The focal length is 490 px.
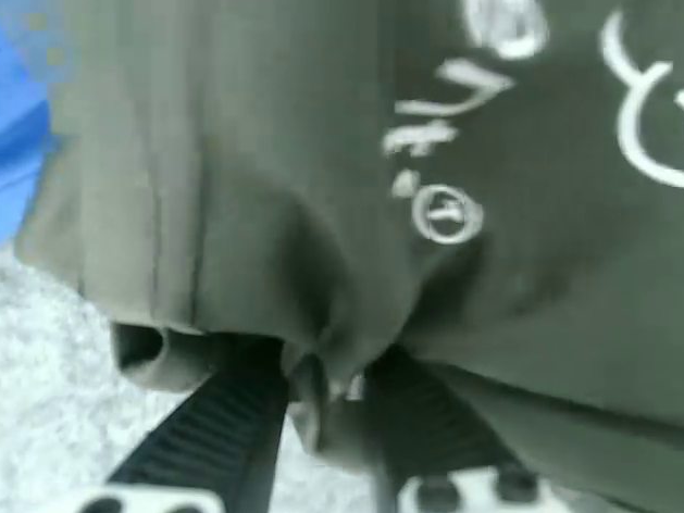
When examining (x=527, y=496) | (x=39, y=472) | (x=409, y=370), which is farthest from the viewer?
(x=39, y=472)

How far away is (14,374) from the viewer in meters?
0.12

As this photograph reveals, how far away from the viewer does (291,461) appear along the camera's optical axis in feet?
0.45

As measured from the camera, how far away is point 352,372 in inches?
4.76

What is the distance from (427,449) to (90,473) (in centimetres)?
10.0

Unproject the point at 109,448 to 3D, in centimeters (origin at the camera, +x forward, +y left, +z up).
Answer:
(13.2, 6.3, -5.2)

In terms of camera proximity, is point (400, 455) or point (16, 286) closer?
point (400, 455)

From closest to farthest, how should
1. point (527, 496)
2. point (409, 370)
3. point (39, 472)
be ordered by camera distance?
point (527, 496), point (409, 370), point (39, 472)

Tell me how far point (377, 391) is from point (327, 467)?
4.3 centimetres

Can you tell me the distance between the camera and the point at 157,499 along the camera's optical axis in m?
0.07

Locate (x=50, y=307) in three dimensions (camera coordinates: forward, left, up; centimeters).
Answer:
(11.6, 6.9, -1.2)

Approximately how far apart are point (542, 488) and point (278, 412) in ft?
0.18

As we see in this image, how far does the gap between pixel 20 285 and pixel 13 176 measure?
0.03 m

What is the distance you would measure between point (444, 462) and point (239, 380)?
46mm

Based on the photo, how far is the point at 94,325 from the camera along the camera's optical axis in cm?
11.9

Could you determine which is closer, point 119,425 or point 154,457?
point 154,457

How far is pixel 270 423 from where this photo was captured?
0.327ft

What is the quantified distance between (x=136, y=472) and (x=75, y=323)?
52 millimetres

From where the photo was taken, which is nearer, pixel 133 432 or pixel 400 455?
pixel 400 455

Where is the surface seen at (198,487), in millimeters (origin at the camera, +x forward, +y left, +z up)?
(78, 23, -37)

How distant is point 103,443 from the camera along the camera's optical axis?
5.19 inches

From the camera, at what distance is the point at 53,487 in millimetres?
137

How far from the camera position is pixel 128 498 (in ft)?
0.23
